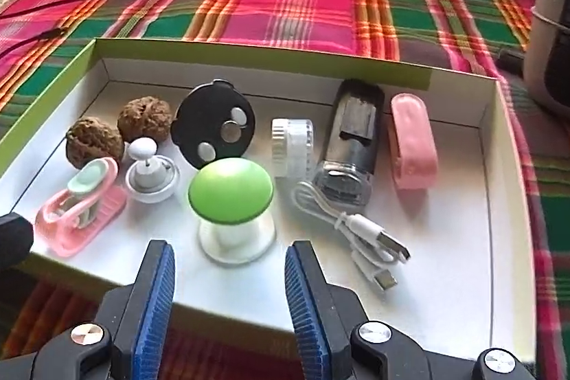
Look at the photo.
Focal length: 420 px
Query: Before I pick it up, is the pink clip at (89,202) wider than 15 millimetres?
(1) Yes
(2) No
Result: (1)
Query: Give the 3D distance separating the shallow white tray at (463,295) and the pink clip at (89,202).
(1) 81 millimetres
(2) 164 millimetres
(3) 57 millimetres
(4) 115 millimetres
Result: (2)
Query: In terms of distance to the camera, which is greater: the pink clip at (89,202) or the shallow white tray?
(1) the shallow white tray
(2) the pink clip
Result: (2)
